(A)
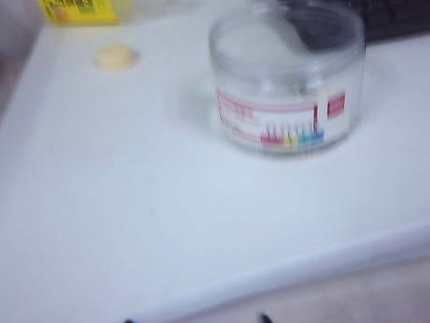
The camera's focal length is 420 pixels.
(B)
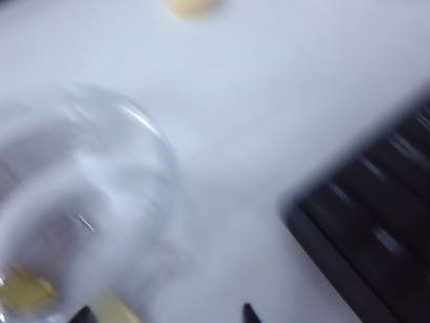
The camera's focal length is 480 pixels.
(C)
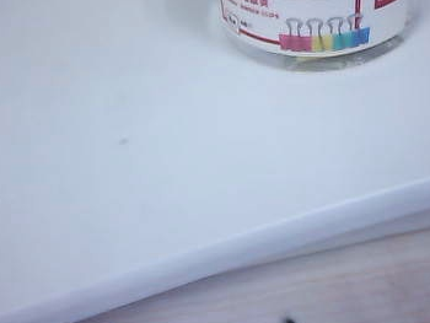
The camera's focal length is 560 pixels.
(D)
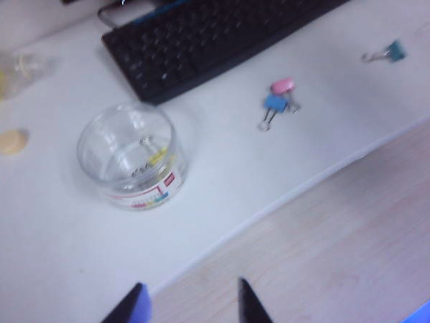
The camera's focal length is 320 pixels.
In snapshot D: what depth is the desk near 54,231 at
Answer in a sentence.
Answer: The desk near 54,231 is at a depth of 36.3 cm.
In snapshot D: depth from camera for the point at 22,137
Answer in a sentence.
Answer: The range from the camera to the point at 22,137 is 43.0 cm.
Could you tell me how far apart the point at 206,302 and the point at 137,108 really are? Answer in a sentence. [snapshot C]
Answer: Measured point to point, the point at 206,302 and the point at 137,108 are 9.0 cm apart.
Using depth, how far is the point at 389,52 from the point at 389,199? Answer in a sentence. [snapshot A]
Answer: The point at 389,52 and the point at 389,199 are 17.6 cm apart.
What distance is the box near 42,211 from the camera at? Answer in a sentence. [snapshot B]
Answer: The picture puts the box near 42,211 at a depth of 24.3 cm.
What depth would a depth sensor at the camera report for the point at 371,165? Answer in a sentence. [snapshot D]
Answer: The point at 371,165 appears at a camera distance of 41.4 cm.
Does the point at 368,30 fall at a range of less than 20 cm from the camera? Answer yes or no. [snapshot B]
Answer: No.
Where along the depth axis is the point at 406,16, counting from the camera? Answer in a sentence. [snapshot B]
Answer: The point at 406,16 is at a depth of 30.1 cm.
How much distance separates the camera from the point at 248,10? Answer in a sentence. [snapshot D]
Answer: Judging by eye, the point at 248,10 is 46.7 cm from the camera.
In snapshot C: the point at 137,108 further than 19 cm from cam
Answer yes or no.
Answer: Yes.
